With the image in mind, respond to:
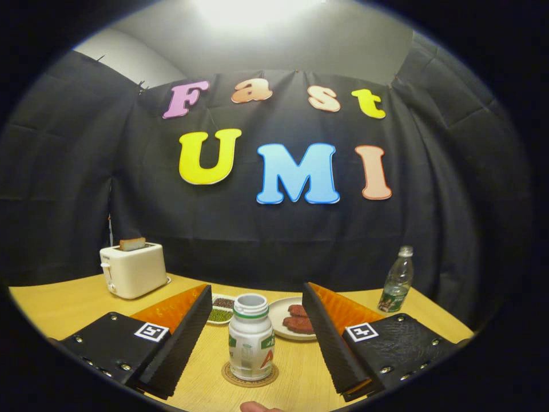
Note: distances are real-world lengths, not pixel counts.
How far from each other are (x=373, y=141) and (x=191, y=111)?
1.025 meters

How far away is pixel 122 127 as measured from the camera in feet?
3.042

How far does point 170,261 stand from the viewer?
32.10 inches

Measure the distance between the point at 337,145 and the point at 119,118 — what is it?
1493 mm

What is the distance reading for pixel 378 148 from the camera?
0.777 meters

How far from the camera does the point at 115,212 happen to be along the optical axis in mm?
890

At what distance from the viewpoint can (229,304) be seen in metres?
0.420

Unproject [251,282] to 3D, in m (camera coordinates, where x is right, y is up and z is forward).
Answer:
(-0.096, -0.388, 0.764)

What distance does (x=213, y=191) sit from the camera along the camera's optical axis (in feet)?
2.728

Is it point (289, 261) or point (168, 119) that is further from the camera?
point (168, 119)

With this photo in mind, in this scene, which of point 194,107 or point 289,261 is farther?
point 194,107

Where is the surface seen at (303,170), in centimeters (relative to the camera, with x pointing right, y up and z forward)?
(12.7, 17.6, 79.8)

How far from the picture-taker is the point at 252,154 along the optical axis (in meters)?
0.830

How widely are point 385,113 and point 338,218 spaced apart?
2.473ft

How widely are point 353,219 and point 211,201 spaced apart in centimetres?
63.7

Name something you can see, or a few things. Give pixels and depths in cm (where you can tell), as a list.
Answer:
- clear plastic water bottle (396,280)
- pale wooden table (62,306)
- round woven coaster (250,383)
- small white divided dish (221,308): 39.7 cm
- squat white plastic bottle (250,337)
- round white plate (279,316): 38.1 cm

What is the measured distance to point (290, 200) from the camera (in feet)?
2.589
